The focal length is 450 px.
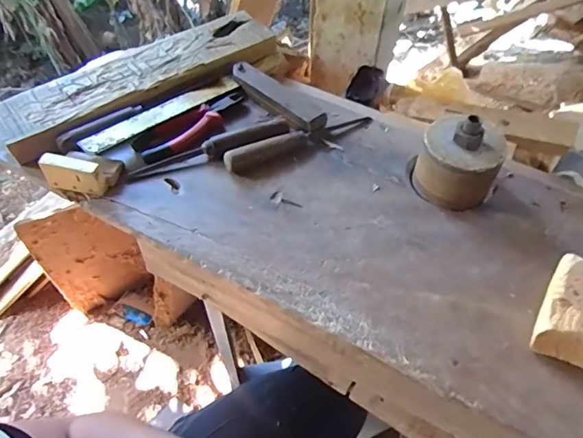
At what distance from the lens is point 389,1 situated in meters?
0.834

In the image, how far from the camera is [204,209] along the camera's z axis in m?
0.603

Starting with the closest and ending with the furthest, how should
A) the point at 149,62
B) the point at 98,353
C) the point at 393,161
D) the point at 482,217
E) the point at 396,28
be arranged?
1. the point at 482,217
2. the point at 393,161
3. the point at 149,62
4. the point at 396,28
5. the point at 98,353

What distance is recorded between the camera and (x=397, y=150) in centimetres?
66.2

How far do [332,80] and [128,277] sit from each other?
822 mm

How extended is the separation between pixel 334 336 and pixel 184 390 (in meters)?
0.840

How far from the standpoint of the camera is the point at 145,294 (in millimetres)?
1431

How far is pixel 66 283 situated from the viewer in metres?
1.255

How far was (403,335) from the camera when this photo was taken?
48.6cm

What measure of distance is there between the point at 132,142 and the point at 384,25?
0.524 meters

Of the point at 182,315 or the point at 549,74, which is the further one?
the point at 549,74

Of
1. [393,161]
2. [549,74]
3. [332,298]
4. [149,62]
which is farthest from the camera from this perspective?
[549,74]

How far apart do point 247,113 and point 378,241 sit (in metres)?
0.306

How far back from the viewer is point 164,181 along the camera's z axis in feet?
2.077

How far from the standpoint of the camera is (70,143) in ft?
2.137

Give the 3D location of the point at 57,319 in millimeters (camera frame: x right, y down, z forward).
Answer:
(-728, 313, 1414)

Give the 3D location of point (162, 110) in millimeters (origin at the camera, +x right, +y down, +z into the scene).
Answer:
(-195, -164, 685)

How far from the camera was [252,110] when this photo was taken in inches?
28.37

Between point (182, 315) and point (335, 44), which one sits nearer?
point (335, 44)

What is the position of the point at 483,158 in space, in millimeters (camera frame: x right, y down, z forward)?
(234, -74, 554)

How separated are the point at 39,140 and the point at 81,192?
0.106 meters

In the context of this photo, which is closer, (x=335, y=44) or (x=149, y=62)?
(x=149, y=62)

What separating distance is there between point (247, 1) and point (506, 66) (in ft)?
5.752
